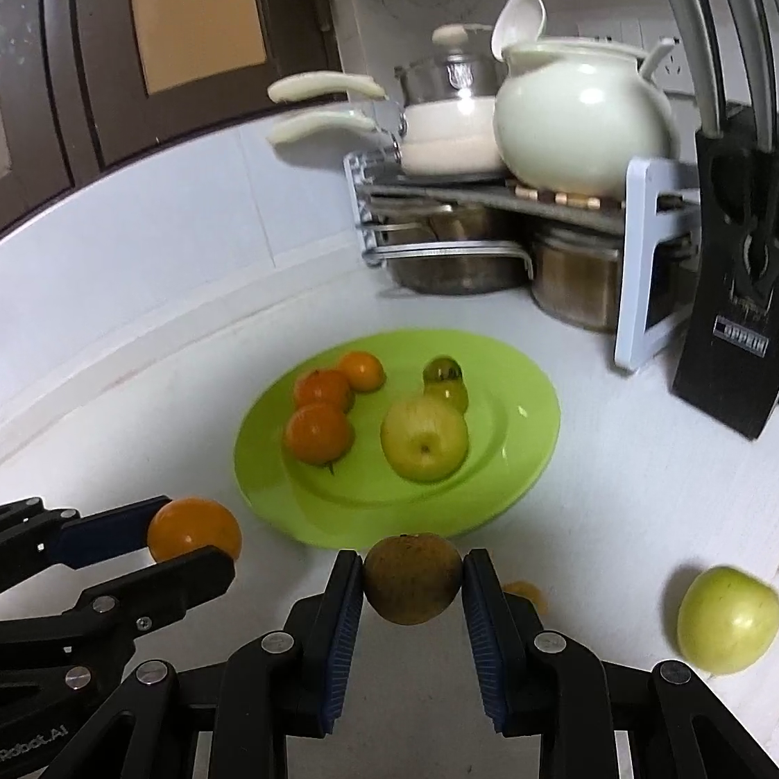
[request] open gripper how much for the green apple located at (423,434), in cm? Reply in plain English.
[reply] For the green apple located at (423,434), the width is 4.9 centimeters.
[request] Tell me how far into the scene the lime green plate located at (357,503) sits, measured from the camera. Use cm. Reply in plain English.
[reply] From the lens, the lime green plate located at (357,503) is about 24.8 centimeters away.
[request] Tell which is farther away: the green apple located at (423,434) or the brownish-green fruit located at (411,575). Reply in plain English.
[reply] Of the green apple located at (423,434) and the brownish-green fruit located at (411,575), the one farther from the camera is the green apple.
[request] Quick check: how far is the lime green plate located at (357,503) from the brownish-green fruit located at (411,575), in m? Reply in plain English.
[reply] As the crow flies, the lime green plate located at (357,503) to the brownish-green fruit located at (411,575) is 0.142 meters.
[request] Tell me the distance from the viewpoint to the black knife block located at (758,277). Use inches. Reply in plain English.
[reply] The depth of the black knife block located at (758,277) is 7.3 inches.
